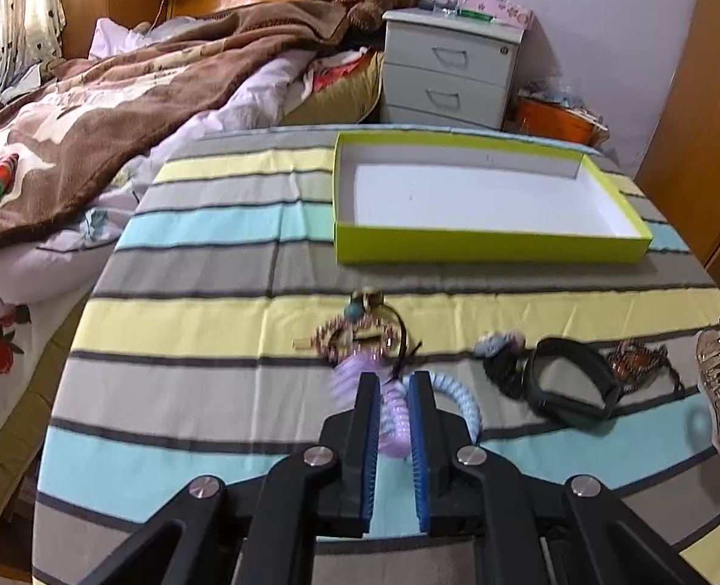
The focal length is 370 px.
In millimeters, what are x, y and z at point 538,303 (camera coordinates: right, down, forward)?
(126, 8, 242)

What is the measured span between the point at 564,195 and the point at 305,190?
26.4 cm

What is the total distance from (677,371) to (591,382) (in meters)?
0.090

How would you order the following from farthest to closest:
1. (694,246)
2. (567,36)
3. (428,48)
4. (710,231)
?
(567,36) → (428,48) → (694,246) → (710,231)

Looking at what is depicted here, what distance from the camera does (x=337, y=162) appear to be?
0.311 metres

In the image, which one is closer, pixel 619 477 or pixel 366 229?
pixel 619 477

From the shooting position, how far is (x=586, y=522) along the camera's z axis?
4.9cm

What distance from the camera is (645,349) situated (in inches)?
8.07

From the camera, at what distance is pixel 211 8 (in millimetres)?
1397

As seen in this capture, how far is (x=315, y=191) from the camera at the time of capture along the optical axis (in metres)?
0.320

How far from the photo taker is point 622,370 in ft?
0.638

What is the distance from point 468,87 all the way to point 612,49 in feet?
2.275

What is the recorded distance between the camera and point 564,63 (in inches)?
41.57

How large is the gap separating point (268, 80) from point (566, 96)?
1.068 m

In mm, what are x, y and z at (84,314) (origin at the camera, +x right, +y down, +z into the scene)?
(-209, 17, 224)

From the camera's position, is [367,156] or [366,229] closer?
[366,229]

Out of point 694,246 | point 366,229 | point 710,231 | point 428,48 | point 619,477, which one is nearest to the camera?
point 619,477

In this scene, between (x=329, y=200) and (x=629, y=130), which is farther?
(x=629, y=130)

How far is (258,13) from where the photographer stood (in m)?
0.915

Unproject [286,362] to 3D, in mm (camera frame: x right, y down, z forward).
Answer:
(-42, 40, 209)

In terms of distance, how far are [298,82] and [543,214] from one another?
29.82 inches

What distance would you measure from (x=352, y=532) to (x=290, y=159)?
35.6 cm

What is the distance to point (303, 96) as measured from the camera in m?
0.806
